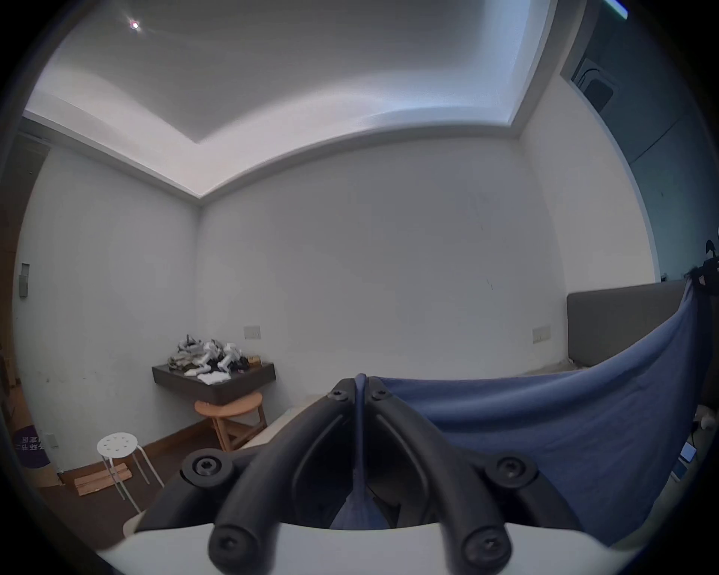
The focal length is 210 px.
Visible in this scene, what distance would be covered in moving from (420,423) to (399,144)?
184.0 cm

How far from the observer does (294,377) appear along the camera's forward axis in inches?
58.16

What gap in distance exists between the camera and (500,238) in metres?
1.25

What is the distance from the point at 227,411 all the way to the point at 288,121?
2199 mm

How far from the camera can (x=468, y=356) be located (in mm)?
1239

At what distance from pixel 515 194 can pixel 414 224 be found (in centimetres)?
86.2

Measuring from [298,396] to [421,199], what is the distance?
67.76 inches

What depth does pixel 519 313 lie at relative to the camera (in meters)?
1.18

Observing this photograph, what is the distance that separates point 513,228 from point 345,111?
1.62 m

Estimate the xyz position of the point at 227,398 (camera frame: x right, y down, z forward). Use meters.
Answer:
(-0.785, 0.657, 0.996)

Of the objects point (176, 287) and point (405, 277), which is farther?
point (176, 287)

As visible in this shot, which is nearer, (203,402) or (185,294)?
(203,402)

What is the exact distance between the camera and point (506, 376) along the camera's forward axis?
1.16 metres

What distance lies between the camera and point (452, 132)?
4.239 feet

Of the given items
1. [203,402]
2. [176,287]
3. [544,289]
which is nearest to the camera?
[203,402]

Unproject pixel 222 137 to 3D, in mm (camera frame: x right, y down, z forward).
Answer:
(-1285, -1415, 1381)

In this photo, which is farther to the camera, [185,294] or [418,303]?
[185,294]

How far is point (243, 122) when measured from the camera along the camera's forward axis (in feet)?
4.30

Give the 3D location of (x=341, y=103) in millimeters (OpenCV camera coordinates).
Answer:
(-150, -1507, 1305)

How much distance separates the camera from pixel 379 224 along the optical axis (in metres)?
1.42

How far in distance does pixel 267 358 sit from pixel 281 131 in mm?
1981

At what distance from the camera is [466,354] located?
4.080 feet

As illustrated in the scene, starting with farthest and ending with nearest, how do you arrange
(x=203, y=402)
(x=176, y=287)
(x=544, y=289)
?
(x=176, y=287) → (x=544, y=289) → (x=203, y=402)
